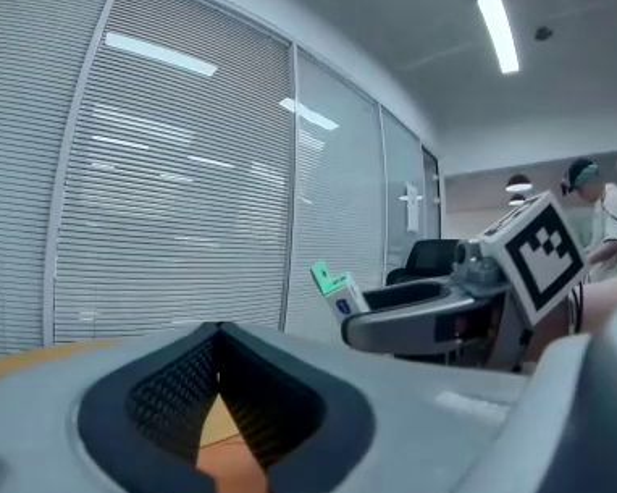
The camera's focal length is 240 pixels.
**Question:** how far is the spot at (x=94, y=33) from the spot at (x=70, y=125) in real life
I need it in cm. A rough figure will do.
**Answer:** Approx. 45 cm.

**Question:** What's the range from the camera to the spot at (x=226, y=104)? I need it in cm. A rough figure will do.
**Answer:** Approx. 100 cm.

**Question:** Camera-wise, the spot at (x=70, y=125) or the spot at (x=278, y=122), which is closer?
**Answer:** The spot at (x=70, y=125).

**Question:** Which is farther from the spot the photo was taken from, the spot at (x=94, y=33) or the spot at (x=301, y=123)?
**Answer:** The spot at (x=301, y=123).

**Question:** Please report the distance between the lens and the spot at (x=406, y=217). I need it in cm. A rough figure will do.
**Answer:** Approx. 259 cm.

